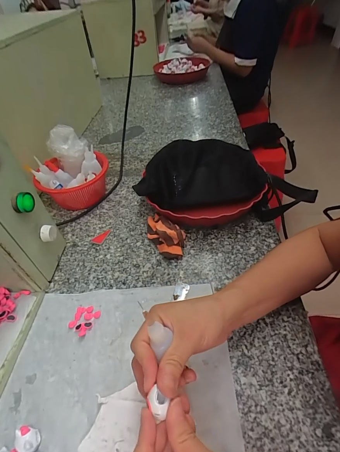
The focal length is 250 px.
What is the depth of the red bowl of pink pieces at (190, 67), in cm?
111.3
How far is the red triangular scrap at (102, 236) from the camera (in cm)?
48.5
